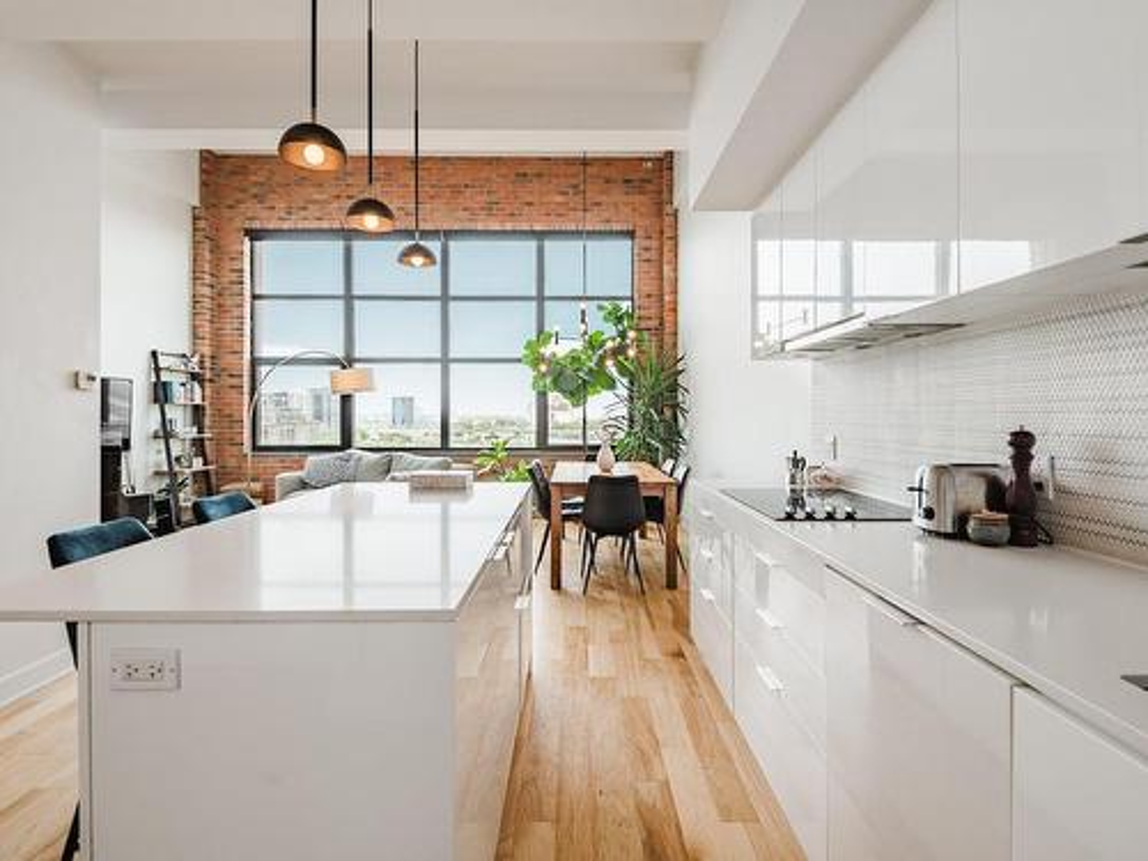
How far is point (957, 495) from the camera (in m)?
2.002
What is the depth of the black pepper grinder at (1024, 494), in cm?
190.2
